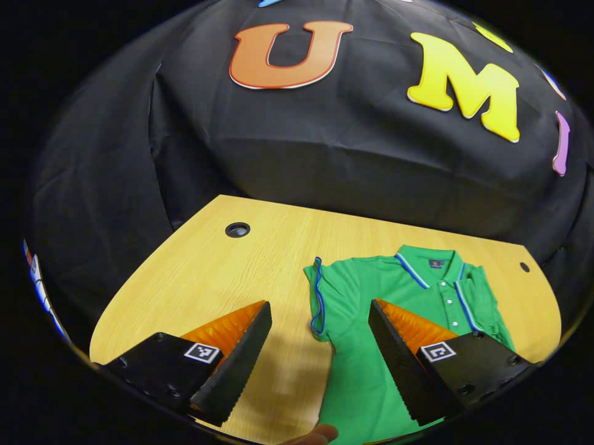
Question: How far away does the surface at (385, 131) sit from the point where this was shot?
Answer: Approx. 36.2 centimetres

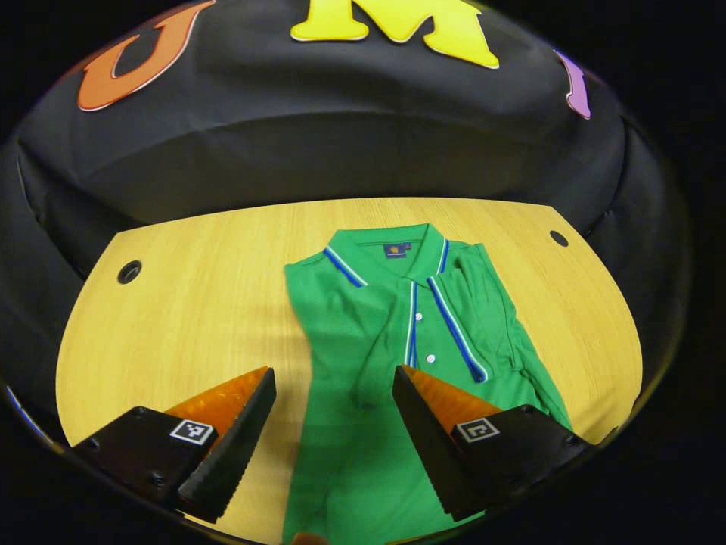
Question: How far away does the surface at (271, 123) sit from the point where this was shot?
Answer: Approx. 28.2 centimetres

